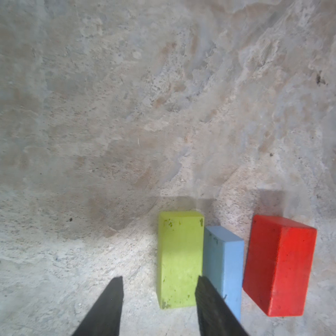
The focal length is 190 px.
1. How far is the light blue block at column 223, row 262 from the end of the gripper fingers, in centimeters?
5.0 cm.
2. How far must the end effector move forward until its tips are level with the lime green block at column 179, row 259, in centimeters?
2.8 cm.
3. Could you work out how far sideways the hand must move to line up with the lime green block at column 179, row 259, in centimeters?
1.4 cm right.
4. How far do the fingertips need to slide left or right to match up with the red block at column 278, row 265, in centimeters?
8.2 cm right.
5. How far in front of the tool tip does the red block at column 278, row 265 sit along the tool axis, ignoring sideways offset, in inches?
1.1 in.
